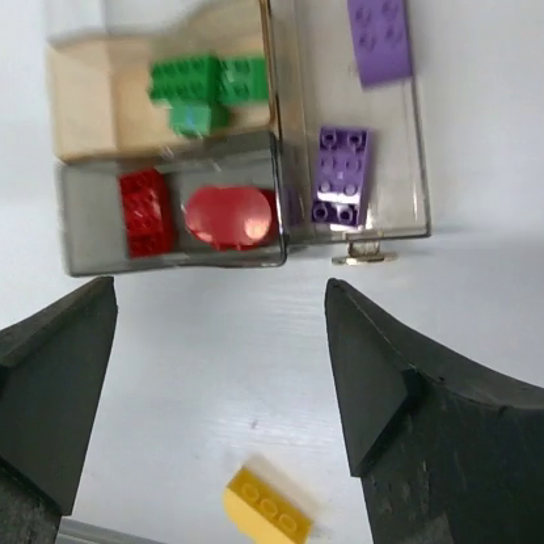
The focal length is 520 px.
<question>Measuring horizontal pixel position from the image's left edge, is the red lego @ (146, 206) farther from that edge than the yellow lego @ (257, 507)? Return JSON.</question>
<answer>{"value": "no"}</answer>
<question>Rotate the picture so its right edge becomes the top. Is the red lego @ (146, 206) now above or below the yellow lego @ (257, 507)? Return JSON.</question>
<answer>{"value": "below"}</answer>
